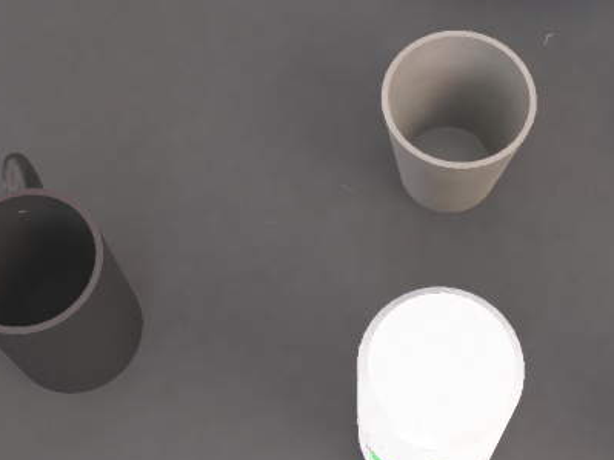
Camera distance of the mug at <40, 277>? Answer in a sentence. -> From the viewpoint of this photo, the mug at <40, 277> is 618 mm away.
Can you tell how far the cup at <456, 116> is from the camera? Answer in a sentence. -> Looking through the camera, the cup at <456, 116> is about 636 mm away.
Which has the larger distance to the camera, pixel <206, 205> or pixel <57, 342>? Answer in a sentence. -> Of pixel <206, 205> and pixel <57, 342>, the one sitting further away is pixel <206, 205>.
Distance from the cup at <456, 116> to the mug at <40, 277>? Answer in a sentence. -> The direct distance between the mug at <40, 277> and the cup at <456, 116> works out to 228 mm.
